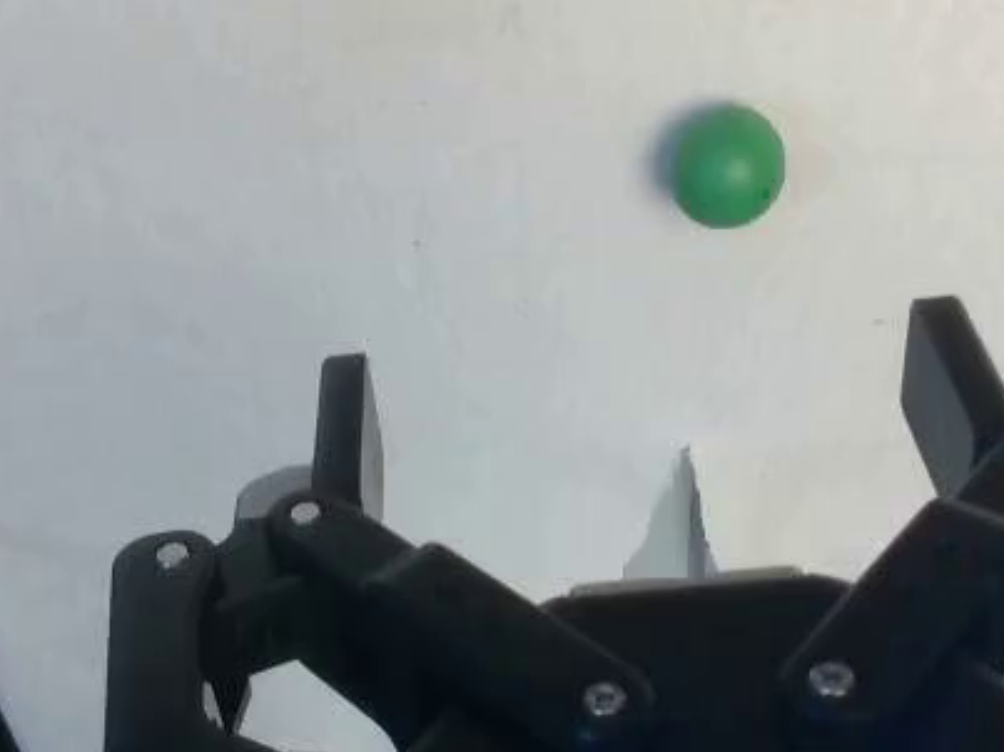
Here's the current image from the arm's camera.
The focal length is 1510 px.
A grasp on the green ball at column 731, row 150 requires a jaw opening of about 4.0 centimetres.
The green ball at column 731, row 150 lies at roughly 55.0 centimetres from the camera.
